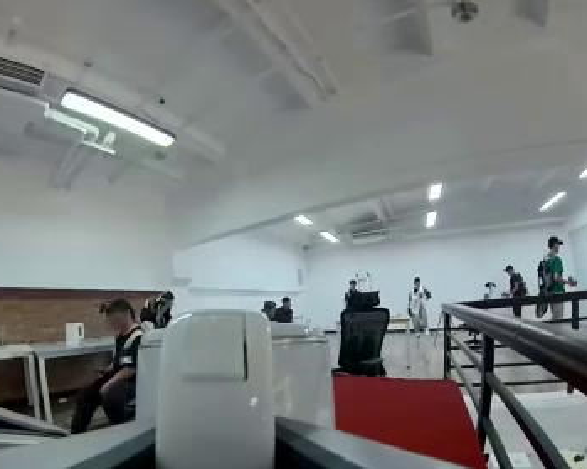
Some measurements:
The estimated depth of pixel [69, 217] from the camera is 2.26 metres.
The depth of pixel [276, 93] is 2.64 metres.
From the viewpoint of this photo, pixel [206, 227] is 3.28 metres away.
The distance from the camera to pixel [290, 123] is 2.90 metres.
